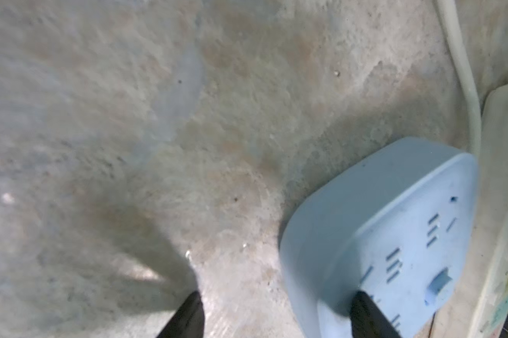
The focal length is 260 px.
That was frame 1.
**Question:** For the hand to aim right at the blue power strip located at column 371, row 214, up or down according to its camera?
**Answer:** Go up.

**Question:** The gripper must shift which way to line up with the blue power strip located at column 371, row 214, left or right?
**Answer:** Should be right.

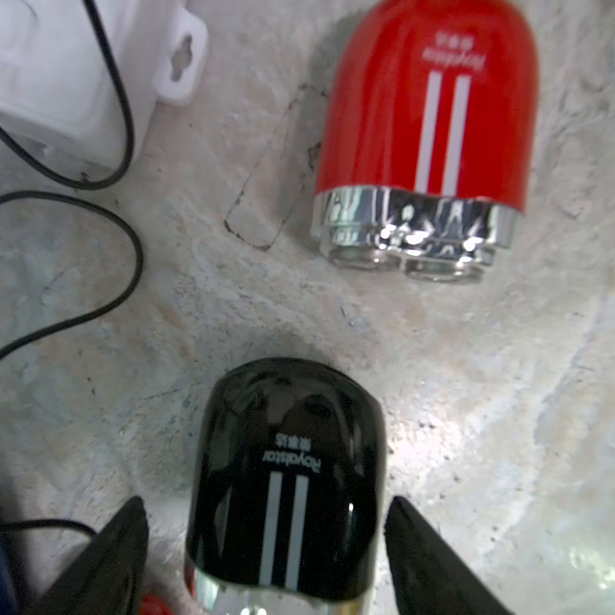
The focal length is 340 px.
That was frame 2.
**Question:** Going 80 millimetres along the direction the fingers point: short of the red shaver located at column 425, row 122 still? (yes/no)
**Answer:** no

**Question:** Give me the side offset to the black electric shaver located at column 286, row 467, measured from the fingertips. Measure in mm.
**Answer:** Estimate: 5 millimetres to the right.

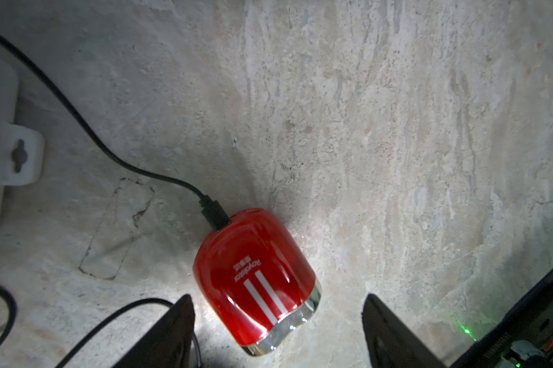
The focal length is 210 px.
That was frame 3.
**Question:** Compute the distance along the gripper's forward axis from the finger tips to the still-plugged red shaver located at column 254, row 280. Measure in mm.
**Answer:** About 12 millimetres, forward only.

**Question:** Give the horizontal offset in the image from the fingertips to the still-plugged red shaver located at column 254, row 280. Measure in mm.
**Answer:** That's 12 millimetres to the left.

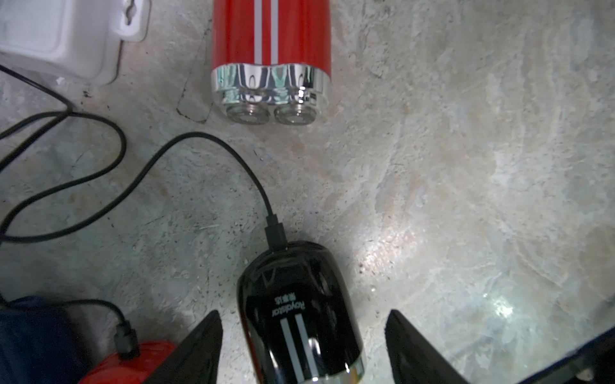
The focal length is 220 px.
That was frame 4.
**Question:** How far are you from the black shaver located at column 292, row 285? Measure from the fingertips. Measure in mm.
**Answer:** 14 millimetres.

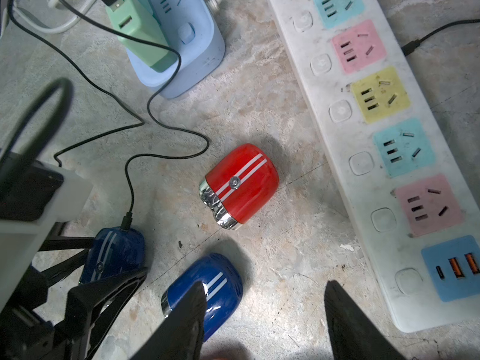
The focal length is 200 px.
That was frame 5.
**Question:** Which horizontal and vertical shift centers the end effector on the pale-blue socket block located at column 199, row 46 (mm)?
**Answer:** Go 62 millimetres to the left and 107 millimetres up.

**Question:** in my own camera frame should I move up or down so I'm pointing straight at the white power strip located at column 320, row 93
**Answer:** Nudge it up.

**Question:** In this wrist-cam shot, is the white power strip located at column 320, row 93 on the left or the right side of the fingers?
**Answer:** My answer: right.

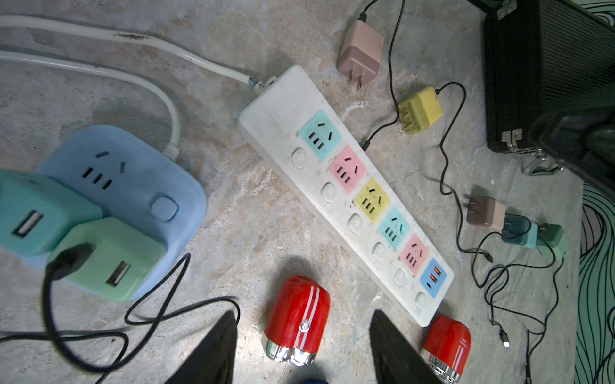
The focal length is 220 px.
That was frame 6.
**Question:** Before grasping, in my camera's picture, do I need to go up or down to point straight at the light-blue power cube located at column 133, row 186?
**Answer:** That's a move up.

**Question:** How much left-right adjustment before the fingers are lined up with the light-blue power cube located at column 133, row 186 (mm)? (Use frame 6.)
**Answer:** Maybe 122 millimetres to the left.

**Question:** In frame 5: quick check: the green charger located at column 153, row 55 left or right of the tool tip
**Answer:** Looks like left.

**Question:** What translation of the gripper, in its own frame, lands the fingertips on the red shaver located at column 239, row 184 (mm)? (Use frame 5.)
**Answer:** Estimate: 20 millimetres to the left, 5 millimetres up and 92 millimetres forward.

